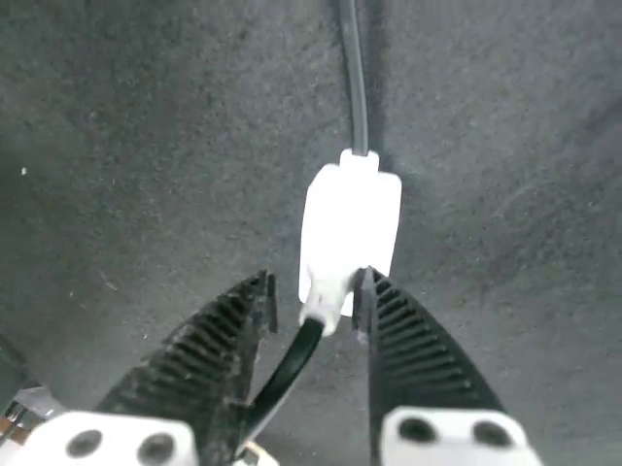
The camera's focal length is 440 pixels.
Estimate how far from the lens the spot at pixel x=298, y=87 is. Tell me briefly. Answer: Roughly 13.6 cm.
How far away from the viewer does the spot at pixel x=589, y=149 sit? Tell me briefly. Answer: Somewhere near 13.9 cm.
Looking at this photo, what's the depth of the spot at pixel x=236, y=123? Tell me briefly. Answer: 14.4 cm from the camera.
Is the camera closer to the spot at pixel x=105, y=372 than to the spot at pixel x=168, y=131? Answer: no
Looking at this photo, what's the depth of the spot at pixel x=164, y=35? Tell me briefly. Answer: About 12.9 cm from the camera.
